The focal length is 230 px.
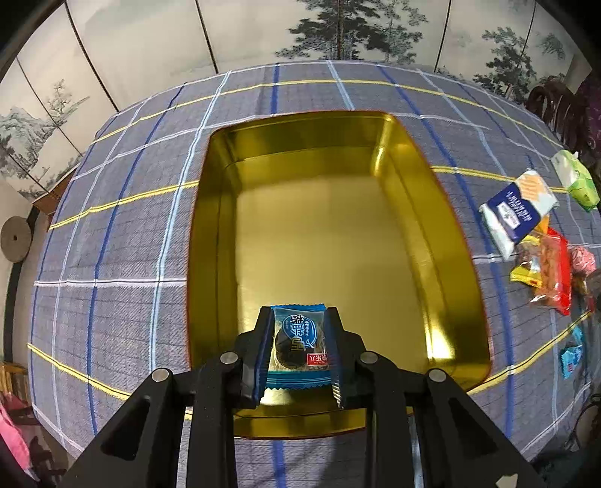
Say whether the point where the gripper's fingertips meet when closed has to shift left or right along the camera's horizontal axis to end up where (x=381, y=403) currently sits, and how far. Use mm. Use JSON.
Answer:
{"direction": "right", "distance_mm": 25}

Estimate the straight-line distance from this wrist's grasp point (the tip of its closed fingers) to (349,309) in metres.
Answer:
0.05

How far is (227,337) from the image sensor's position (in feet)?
0.51

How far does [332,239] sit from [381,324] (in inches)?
3.03

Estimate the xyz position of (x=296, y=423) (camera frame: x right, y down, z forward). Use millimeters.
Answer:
(-2, 93, 103)

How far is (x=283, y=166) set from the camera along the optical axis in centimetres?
21.9

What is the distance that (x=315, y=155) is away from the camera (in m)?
0.22

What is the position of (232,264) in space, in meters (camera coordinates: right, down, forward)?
(-0.054, 0.008, 0.181)

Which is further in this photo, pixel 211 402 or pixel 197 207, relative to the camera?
pixel 197 207

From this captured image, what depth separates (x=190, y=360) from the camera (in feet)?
0.35

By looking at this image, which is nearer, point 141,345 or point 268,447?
point 268,447

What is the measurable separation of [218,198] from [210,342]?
0.12m

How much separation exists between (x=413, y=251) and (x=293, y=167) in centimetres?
13.7

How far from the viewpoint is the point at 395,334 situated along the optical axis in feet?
0.50

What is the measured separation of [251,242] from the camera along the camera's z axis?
188mm

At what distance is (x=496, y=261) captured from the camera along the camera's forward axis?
0.16m

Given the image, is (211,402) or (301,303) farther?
(301,303)

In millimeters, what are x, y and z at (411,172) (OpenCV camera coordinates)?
(98, -73, 177)

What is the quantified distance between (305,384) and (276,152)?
0.21 metres

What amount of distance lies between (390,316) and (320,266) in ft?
0.22

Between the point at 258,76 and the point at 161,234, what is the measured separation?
0.34 meters

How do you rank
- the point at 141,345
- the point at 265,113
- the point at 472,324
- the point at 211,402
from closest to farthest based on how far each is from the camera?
the point at 211,402 → the point at 472,324 → the point at 141,345 → the point at 265,113

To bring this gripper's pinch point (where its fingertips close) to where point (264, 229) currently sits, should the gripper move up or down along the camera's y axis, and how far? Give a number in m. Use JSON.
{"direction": "up", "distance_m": 0.057}

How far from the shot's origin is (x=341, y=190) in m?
0.20

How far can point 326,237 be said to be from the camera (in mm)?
187

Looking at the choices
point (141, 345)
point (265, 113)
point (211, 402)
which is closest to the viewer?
point (211, 402)

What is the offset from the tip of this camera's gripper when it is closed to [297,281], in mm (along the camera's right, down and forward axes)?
(-2, -15, 43)
